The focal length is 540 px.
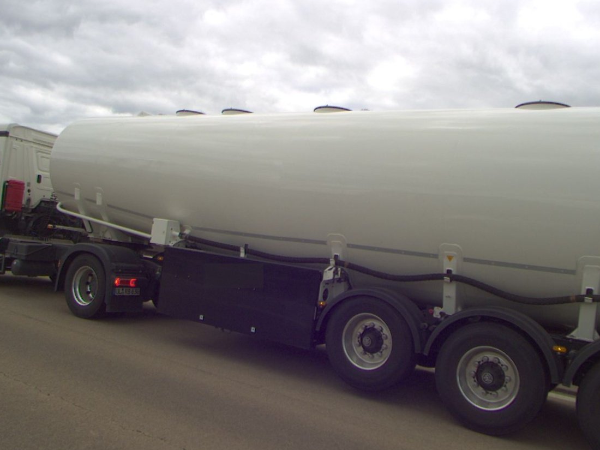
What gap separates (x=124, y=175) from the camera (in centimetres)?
845

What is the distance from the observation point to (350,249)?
6239 millimetres

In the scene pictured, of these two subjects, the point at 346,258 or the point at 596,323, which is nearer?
the point at 596,323

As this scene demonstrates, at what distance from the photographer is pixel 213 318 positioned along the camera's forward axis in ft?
22.7

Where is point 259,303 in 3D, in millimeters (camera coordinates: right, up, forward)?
(-493, -928, 6590)

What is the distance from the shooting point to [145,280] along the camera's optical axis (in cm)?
786

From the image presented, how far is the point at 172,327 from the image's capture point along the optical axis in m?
8.65

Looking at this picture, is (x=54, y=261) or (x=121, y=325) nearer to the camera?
(x=121, y=325)

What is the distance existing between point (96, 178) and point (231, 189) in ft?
9.72

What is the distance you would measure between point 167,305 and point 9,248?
3.36 meters

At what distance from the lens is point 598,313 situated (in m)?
5.20

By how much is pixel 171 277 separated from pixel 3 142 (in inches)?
178

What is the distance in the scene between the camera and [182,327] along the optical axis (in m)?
8.88

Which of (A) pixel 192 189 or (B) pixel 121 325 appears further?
(B) pixel 121 325

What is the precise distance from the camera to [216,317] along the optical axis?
273 inches

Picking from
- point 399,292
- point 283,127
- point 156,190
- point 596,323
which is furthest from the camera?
point 156,190

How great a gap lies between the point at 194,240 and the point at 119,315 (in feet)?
5.55

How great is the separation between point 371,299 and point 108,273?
4300 mm

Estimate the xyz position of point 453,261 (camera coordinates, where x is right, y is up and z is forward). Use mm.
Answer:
(1606, -368, 5618)

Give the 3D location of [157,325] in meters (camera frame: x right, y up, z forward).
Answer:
(-2.27, -1.56, 8.55)

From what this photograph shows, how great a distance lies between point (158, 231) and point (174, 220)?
60 centimetres

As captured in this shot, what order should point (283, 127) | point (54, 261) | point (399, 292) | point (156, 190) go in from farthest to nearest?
point (54, 261) → point (156, 190) → point (283, 127) → point (399, 292)

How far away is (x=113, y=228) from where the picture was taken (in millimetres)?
9215
